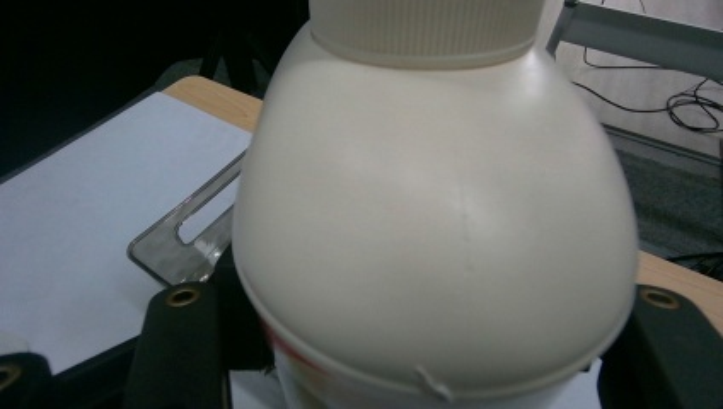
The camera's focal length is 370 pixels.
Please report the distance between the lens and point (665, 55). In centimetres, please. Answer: 127.7
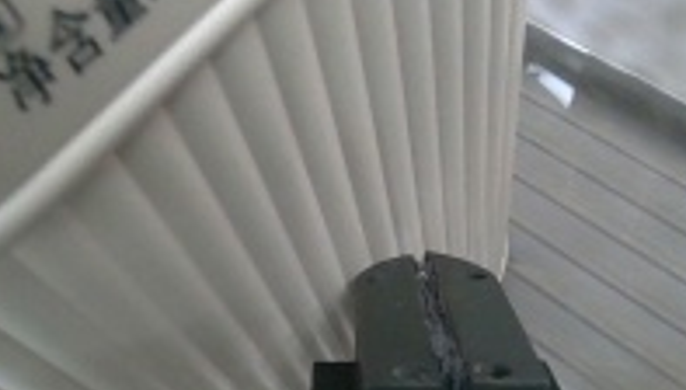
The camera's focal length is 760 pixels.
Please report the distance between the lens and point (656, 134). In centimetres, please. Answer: 18.0
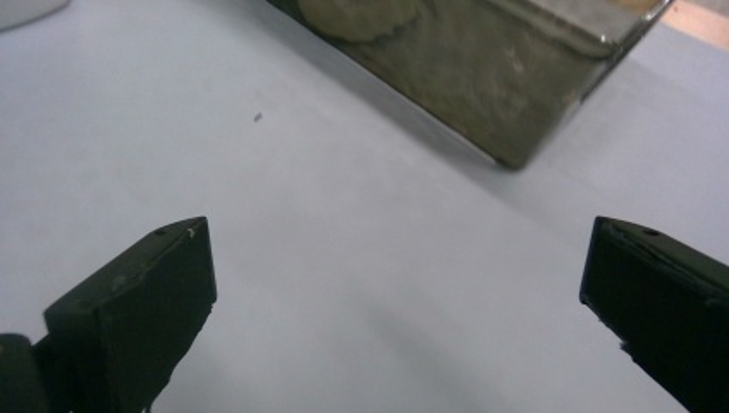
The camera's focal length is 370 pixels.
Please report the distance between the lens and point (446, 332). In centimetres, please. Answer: 16.3
